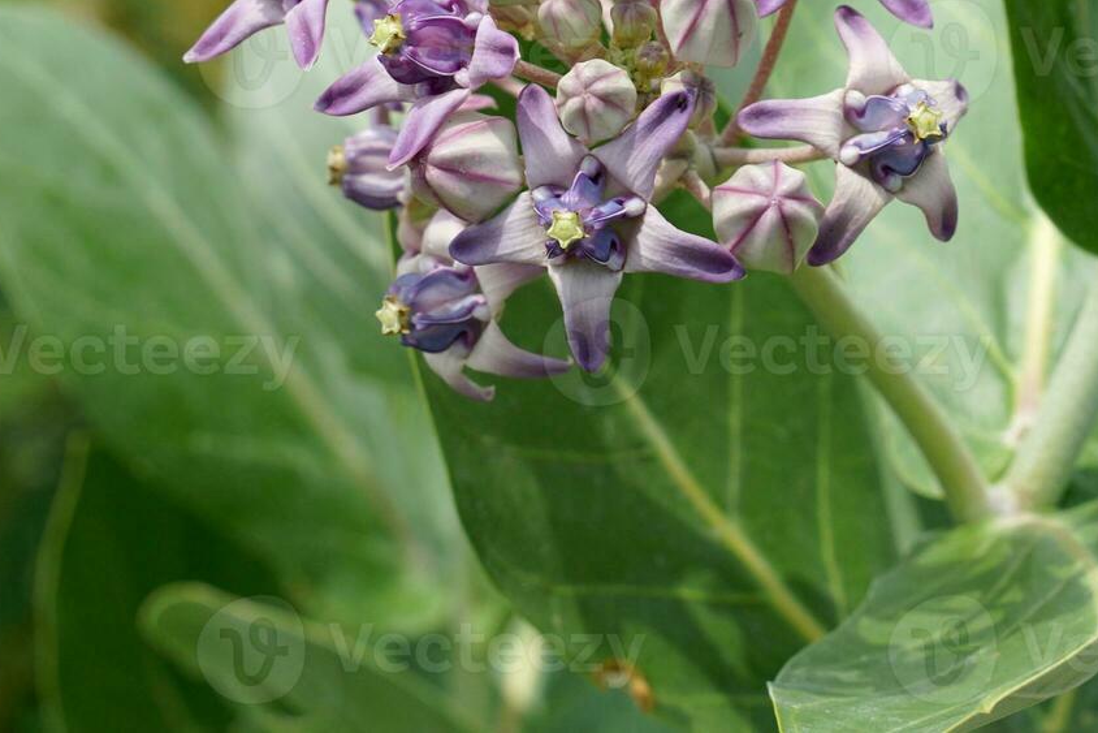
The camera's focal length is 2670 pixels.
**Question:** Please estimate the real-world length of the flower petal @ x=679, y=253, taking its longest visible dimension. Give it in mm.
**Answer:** 16

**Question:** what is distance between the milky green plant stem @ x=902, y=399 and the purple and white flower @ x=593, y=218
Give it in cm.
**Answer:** 7.2

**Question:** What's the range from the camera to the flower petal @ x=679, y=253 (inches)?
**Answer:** 14.7

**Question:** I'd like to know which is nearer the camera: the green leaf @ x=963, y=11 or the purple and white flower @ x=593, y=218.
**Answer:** purple and white flower

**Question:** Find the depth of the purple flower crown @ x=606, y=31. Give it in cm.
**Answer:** 40.0

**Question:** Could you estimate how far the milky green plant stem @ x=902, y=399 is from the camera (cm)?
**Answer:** 41.9

